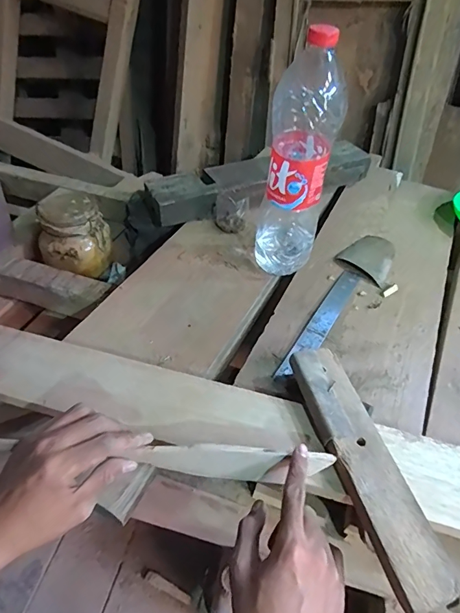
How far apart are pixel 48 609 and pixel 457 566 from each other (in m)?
0.842

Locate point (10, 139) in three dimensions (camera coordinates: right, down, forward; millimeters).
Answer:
(-655, -497, 1246)

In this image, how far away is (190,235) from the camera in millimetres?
698

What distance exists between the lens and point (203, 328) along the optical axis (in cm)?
55.4

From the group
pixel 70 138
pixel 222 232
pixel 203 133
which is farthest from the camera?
pixel 70 138

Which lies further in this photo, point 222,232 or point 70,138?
point 70,138

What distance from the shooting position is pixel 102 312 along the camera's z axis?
56.7cm

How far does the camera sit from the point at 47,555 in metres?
0.950

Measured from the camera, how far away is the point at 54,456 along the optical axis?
1.052 ft

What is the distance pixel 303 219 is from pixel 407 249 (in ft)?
0.674

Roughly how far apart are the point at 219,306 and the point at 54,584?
788mm

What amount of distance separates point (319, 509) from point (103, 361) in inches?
14.40

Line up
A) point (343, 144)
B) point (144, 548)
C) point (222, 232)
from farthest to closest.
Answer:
point (144, 548) > point (343, 144) > point (222, 232)

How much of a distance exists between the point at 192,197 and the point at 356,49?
22.05 inches

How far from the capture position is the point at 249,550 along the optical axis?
332mm

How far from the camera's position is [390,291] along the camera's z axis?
0.616 m

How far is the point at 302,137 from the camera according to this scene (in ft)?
1.807

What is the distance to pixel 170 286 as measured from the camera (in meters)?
0.600

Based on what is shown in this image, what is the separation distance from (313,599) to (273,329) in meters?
0.312

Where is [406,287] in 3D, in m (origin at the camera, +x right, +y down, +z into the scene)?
(0.265, -0.029, 0.627)

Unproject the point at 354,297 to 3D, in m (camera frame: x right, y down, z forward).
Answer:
(0.181, -0.014, 0.607)

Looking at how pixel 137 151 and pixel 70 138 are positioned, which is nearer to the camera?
pixel 137 151

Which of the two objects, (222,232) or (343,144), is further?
(343,144)
